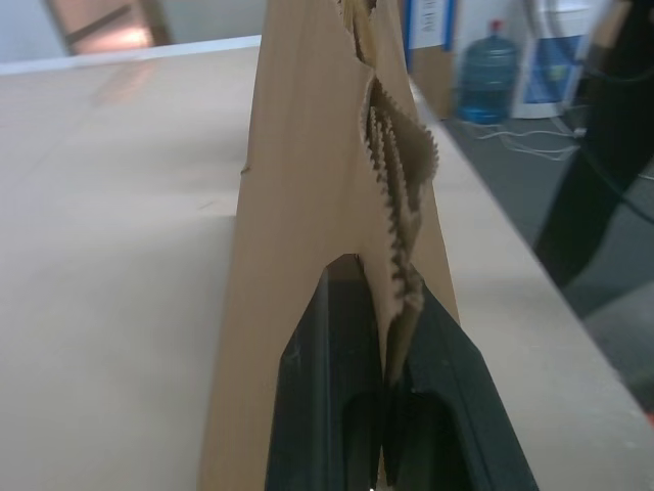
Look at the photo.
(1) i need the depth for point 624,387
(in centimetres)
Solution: The camera is 16.4 centimetres from point 624,387.
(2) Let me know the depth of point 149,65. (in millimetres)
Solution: I'd say 667 millimetres.
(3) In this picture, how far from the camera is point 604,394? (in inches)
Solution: 6.4 inches from the camera.
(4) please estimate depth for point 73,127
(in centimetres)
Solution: 47.0 centimetres, roughly.
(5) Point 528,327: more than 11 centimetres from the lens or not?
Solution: Yes
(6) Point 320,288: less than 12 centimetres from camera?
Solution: Yes
